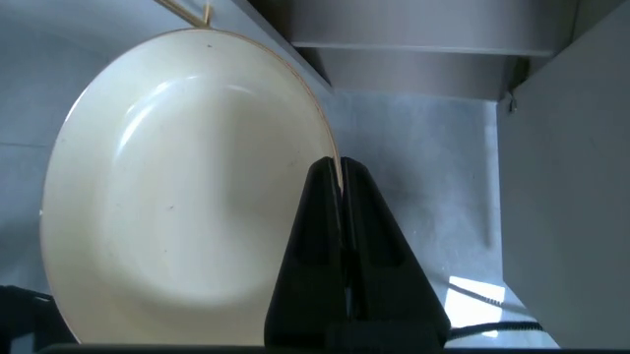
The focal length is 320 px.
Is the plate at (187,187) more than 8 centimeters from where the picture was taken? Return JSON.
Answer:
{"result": true}
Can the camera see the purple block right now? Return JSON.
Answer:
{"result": false}
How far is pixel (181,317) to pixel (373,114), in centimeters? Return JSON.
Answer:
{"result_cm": 82.9}
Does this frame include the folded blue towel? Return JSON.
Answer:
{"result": false}
